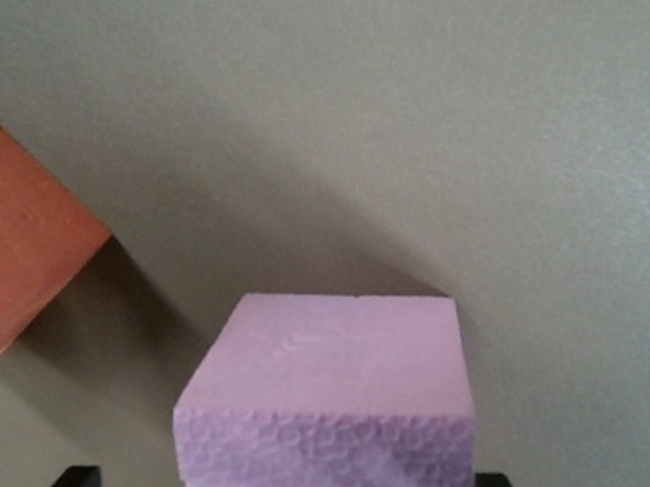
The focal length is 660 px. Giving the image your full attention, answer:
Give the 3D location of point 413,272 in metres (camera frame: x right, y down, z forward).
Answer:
(0.024, 0.008, 0.182)

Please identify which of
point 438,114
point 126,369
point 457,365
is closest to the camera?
point 457,365

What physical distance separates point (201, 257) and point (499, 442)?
0.103 m

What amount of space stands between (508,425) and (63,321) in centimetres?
13.6

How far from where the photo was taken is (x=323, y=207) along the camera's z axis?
7.06 inches

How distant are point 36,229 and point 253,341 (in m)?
0.061

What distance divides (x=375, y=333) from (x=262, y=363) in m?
0.030

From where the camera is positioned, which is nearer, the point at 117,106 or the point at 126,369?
the point at 117,106

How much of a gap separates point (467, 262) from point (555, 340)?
34mm

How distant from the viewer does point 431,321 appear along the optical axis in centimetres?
16.6

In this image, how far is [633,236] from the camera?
17.2 cm

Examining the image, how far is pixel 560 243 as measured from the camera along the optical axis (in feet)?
0.574

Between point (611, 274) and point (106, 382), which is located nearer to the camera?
point (611, 274)

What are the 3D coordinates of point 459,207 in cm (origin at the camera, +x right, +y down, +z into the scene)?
(3.6, -0.9, 17.5)

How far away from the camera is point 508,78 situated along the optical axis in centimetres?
16.5

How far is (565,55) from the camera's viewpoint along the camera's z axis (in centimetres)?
16.2

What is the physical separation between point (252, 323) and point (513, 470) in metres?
0.093

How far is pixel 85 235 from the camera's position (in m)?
0.178

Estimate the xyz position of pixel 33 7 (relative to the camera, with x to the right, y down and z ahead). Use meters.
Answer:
(-0.076, -0.062, 0.173)

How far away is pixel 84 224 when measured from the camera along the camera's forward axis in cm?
18.1

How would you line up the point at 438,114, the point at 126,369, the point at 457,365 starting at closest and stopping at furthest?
the point at 457,365 < the point at 438,114 < the point at 126,369

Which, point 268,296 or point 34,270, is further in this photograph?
point 268,296

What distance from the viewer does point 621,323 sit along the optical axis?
0.588 ft
